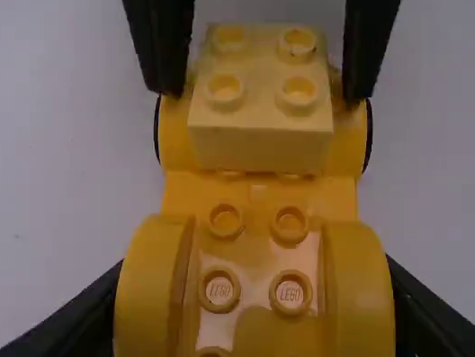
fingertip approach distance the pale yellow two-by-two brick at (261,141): 0.7 cm
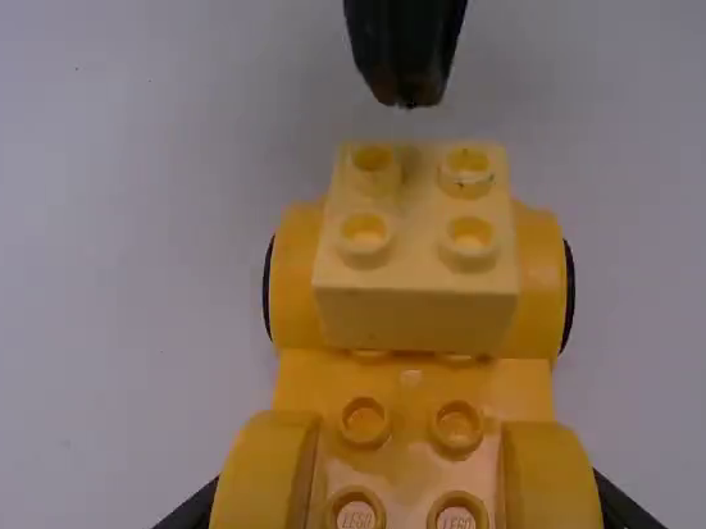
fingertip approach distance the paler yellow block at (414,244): 1.0 cm
